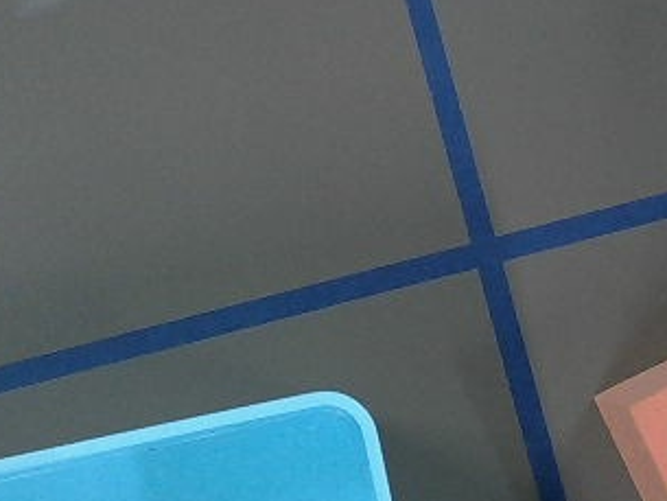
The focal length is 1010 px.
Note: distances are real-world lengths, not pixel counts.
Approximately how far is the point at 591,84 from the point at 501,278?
0.281 feet

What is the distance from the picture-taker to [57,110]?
0.41m

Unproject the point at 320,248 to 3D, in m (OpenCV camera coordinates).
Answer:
(-0.005, -0.001, 0.399)

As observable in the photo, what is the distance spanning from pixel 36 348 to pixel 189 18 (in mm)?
143

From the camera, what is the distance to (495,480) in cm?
38.9

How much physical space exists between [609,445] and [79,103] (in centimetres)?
24.7

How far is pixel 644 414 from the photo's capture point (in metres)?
0.33

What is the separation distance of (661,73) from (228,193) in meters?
0.18

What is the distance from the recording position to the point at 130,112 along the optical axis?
406 mm

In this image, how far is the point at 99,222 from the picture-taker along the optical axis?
15.89 inches

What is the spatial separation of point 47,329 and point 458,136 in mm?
177

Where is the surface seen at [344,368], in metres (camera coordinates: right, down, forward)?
(0.004, 0.046, 0.395)

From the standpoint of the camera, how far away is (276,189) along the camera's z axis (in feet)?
1.32

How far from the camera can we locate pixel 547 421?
390 mm

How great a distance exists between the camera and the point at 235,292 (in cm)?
39.9

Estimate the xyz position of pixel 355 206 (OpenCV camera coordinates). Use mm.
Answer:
(9, -17, 399)

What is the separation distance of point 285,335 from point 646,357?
0.462 feet

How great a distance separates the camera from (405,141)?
40.0cm
